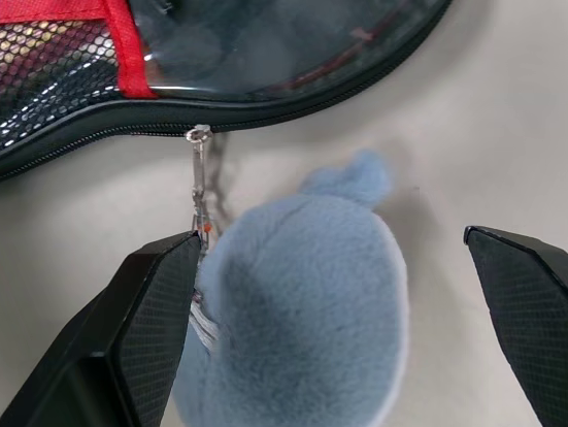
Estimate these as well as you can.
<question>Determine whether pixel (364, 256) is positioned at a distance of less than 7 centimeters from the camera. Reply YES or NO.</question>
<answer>NO</answer>
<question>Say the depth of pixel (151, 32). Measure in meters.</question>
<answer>0.145 meters</answer>
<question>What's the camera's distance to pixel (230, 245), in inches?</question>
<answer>4.1 inches</answer>
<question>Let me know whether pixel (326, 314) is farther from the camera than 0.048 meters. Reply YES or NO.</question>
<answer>YES</answer>
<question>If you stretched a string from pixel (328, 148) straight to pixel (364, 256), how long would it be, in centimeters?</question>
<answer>6.5 centimeters</answer>
